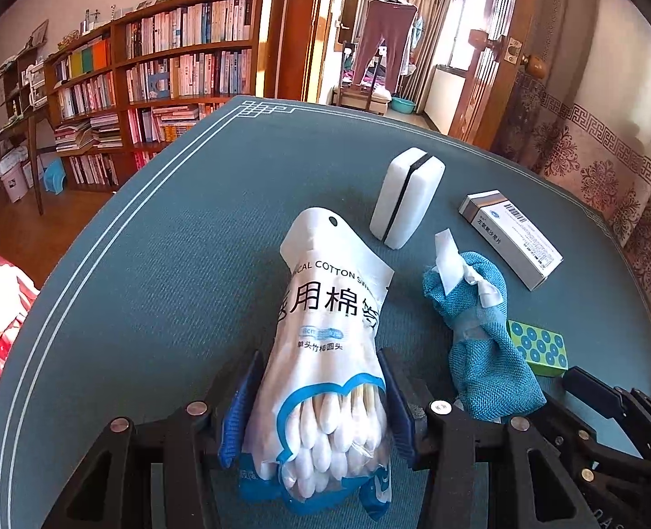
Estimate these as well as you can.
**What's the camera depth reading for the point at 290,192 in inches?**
9

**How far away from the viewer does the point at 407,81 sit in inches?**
131

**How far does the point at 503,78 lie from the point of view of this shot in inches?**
14

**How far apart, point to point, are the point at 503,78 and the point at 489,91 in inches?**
2

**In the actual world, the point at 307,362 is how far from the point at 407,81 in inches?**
174

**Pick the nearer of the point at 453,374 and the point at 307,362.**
point at 307,362

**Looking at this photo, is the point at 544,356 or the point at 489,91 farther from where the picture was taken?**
point at 489,91

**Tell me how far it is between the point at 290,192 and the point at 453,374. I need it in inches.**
7

